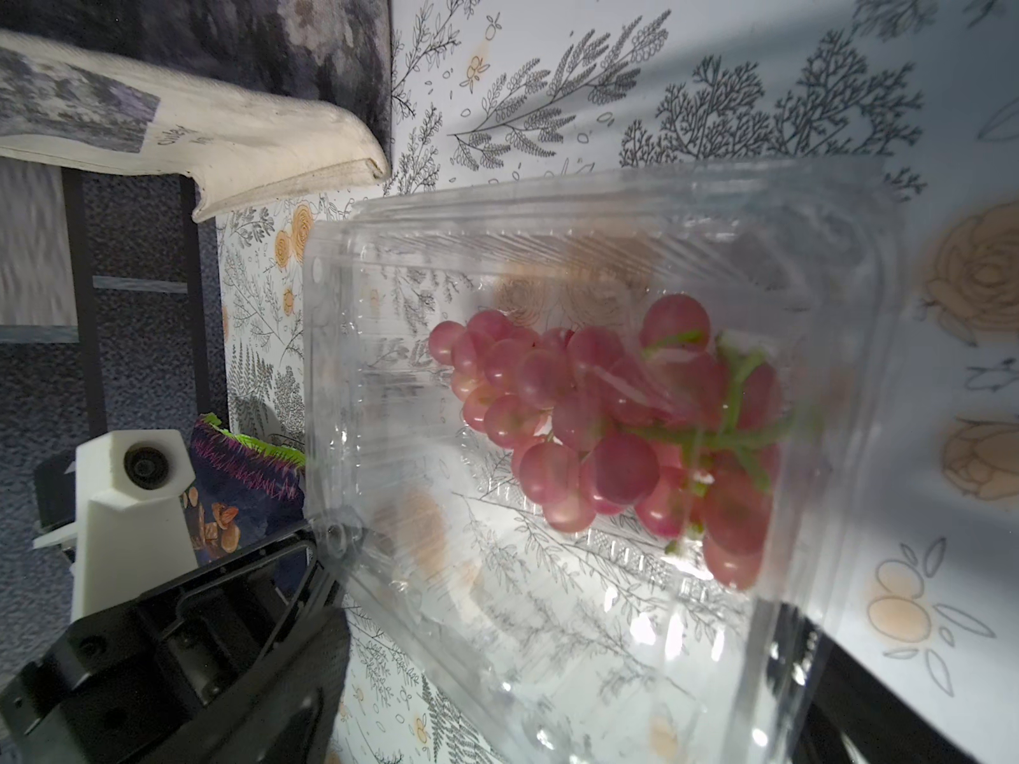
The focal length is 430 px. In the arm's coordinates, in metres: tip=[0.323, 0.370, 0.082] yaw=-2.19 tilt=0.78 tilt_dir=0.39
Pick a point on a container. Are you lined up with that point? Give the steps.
Container: at (584, 640)
Spot straight below the gripper: (679, 531)
Offset right in the image ≈ -0.044 m
Offset up in the image ≈ -0.060 m
Image right, in the arm's axes = (cos(yaw), sin(yaw)) = (cos(-2.19), sin(-2.19)) = (-0.580, -0.814)
Image up, in the arm's axes = (-sin(yaw), cos(yaw)) = (0.814, -0.580)
Move = offset right × image right + offset up × image up = -0.044 × (-0.580, -0.814) + (-0.060) × (0.814, -0.580) = (-0.023, 0.071) m
Goal = tip + move = (0.323, 0.370) + (-0.023, 0.071) = (0.300, 0.441) m
Length of the move = √((-0.023)² + 0.071²) = 0.075 m
Lined up (within 0.02 m)? 0.075 ≥ 0.02, so no
